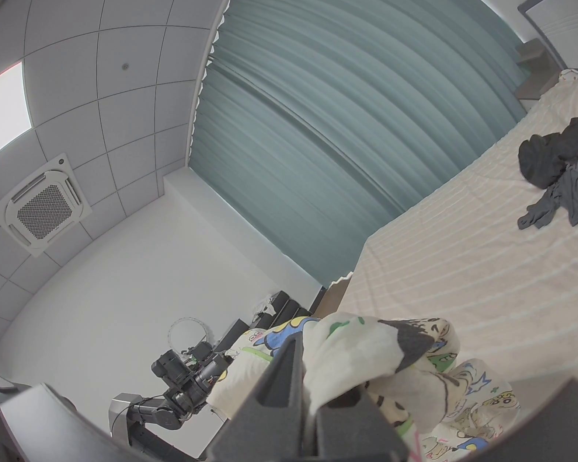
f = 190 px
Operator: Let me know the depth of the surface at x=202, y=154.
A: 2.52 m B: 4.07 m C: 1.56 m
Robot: A: 2.52 m
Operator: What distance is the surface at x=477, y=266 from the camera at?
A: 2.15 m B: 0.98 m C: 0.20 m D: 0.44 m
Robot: D: 0.44 m
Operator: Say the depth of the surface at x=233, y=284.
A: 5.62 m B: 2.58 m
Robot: B: 2.58 m
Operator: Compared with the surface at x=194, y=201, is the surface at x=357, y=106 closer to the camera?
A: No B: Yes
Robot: B: Yes
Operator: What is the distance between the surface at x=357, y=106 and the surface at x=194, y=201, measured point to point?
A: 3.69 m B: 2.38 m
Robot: B: 2.38 m
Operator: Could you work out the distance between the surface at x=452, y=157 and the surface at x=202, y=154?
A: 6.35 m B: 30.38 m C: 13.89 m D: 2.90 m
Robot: D: 2.90 m
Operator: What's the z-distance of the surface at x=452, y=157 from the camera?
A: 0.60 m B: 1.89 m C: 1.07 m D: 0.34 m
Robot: C: 1.07 m
